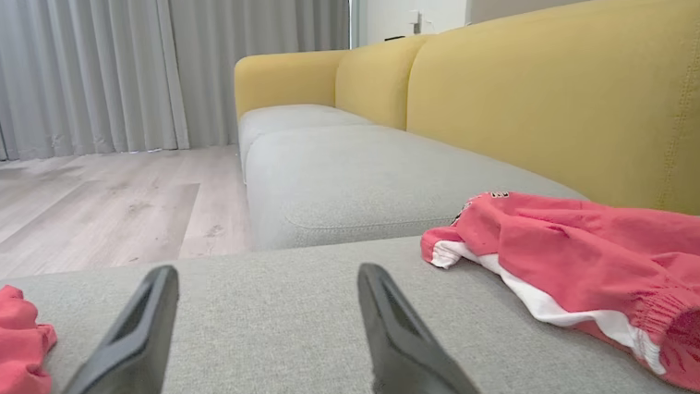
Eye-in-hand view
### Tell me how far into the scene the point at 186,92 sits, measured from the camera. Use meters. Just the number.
3.529

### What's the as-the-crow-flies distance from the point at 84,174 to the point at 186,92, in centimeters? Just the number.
116.0

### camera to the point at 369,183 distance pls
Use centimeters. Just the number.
84.5

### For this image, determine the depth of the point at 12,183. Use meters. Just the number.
2.487

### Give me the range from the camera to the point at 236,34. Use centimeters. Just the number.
355.1

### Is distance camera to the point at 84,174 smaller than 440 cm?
Yes.

